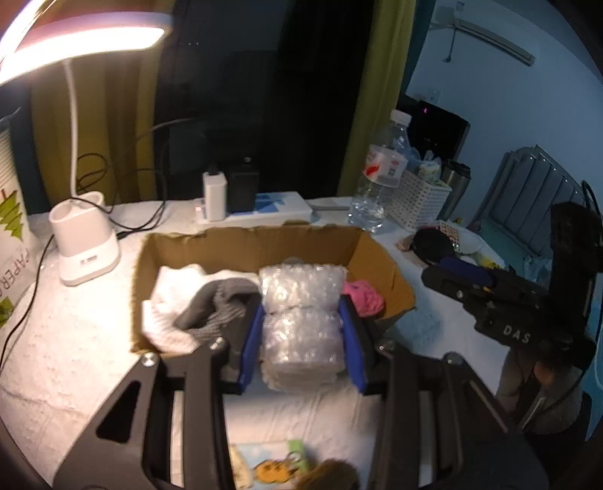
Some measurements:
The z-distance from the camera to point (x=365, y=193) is 368 mm.
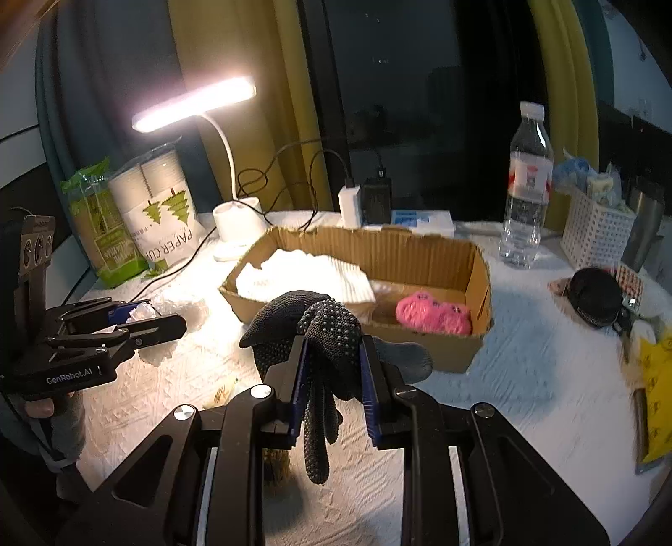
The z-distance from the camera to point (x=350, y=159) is 757 mm.
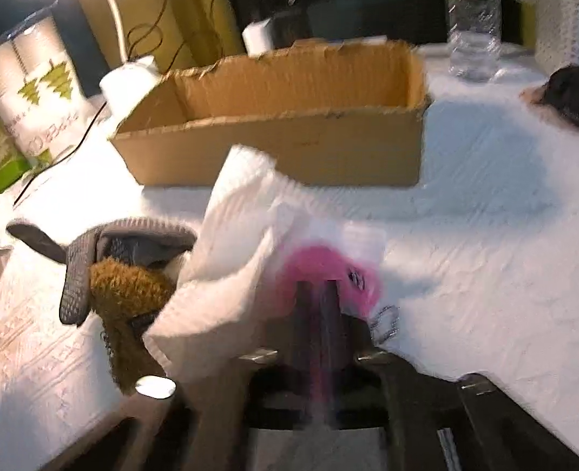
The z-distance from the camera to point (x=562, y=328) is 130 mm.
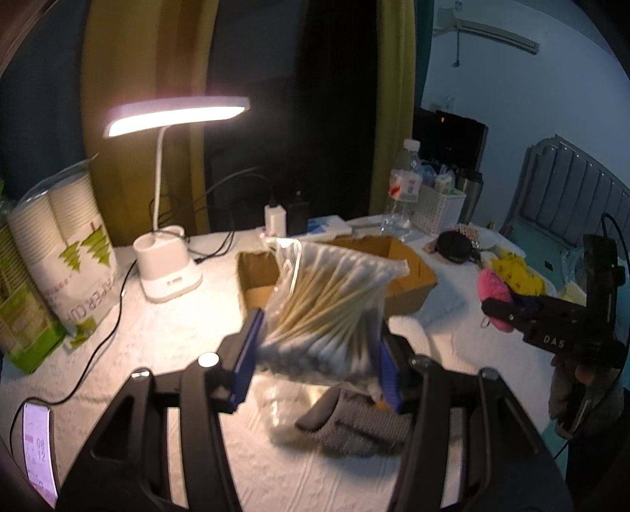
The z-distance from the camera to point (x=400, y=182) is 433 mm.
